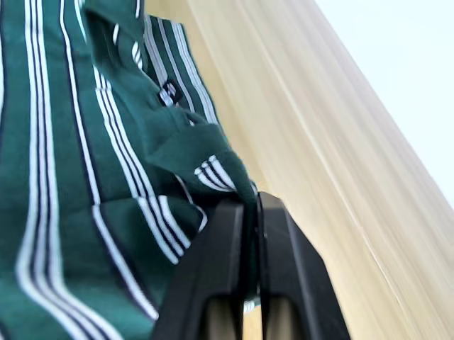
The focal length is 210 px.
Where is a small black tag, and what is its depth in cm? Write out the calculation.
Location: (169, 95)
Endpoints: (162, 86), (177, 101)
Size in the image = √((177 - 162)² + (101 - 86)²) = 21 px
Real size ≈ 2.1 cm
Depth = focal length × real size / size in the image = 210 × 2.1 / 21 = 21.0 cm
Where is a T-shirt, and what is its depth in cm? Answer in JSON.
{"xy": [100, 125], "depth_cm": 15.6}
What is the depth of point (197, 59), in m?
0.283
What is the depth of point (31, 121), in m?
0.144
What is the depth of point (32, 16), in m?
0.166
